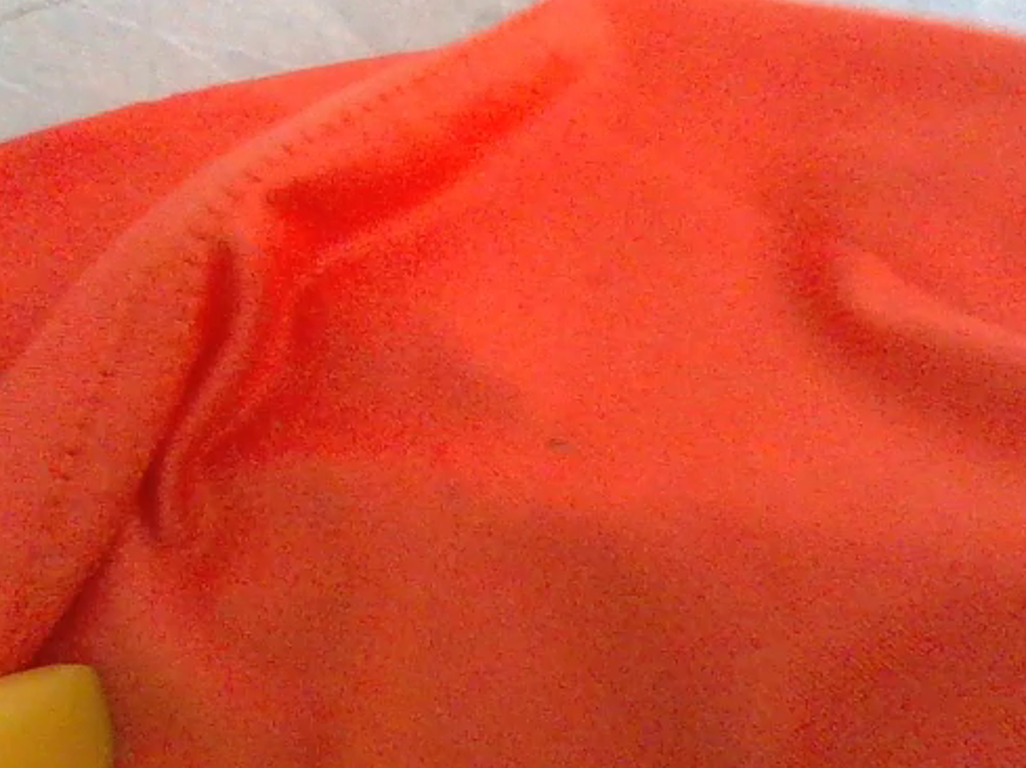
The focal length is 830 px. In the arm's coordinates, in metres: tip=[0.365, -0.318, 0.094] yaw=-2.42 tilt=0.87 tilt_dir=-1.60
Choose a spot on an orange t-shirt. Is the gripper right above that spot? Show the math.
Orange t-shirt: pixel (590, 445)
Spot straight below the gripper: (513, 709)
Gap right in the picture ~ 0.002 m
Gap up in the picture ~ 0.028 m
Picture right, in the arm's axes = (cos(yaw), sin(yaw)) = (cos(-2.42), sin(-2.42)) = (-0.751, -0.661)
Picture up, in the arm's axes = (-sin(yaw), cos(yaw)) = (0.661, -0.751)
Move = gap right * picture right + gap up * picture up = 0.002 * (-0.751, -0.661) + 0.028 * (0.661, -0.751) = (0.017, -0.022) m
Goal = tip + move = (0.365, -0.318) + (0.017, -0.022) = (0.382, -0.340) m
Distance to move = sqrt(0.017**2 + (-0.022)**2) = 0.028 m
Lined up (within 0.02 m)? 0.028 >= 0.02, so no
